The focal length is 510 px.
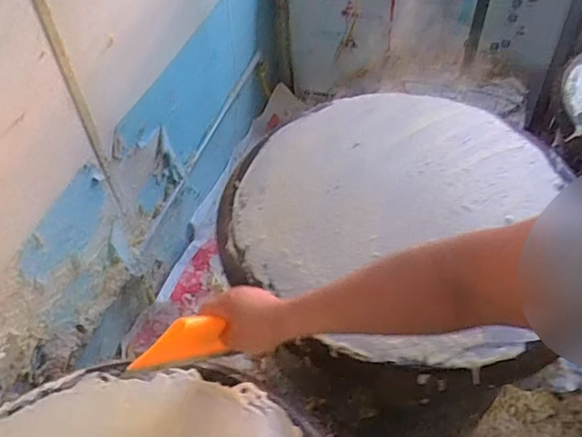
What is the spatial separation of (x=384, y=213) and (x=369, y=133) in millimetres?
228

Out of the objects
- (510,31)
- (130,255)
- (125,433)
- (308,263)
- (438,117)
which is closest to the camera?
(125,433)

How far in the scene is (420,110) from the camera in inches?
42.13

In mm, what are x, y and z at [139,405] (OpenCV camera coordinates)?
(-203, 249, 682)

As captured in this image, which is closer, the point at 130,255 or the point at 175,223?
the point at 130,255

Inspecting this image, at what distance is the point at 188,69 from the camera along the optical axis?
4.953ft

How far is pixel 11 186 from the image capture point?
3.041ft

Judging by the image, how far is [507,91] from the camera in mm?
1777

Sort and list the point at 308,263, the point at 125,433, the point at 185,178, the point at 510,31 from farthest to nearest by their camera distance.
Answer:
the point at 510,31, the point at 185,178, the point at 308,263, the point at 125,433

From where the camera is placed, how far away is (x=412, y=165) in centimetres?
95.3

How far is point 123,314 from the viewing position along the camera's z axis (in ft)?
4.637

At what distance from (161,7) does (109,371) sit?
1196 mm

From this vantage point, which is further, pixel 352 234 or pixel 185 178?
pixel 185 178

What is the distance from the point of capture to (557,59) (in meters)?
1.866

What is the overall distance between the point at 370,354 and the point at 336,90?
178.4cm

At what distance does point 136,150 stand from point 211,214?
1.845ft

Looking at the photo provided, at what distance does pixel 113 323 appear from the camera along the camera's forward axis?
139.2 centimetres

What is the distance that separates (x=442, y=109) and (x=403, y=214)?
13.20 inches

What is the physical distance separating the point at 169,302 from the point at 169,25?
2.858ft

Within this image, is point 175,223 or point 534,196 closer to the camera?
point 534,196

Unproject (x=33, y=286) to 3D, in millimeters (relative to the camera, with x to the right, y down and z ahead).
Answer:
(-528, 139, 1046)

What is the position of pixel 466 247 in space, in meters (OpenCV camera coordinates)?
(0.155, 0.026, 0.453)

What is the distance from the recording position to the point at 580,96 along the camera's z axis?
1099 millimetres
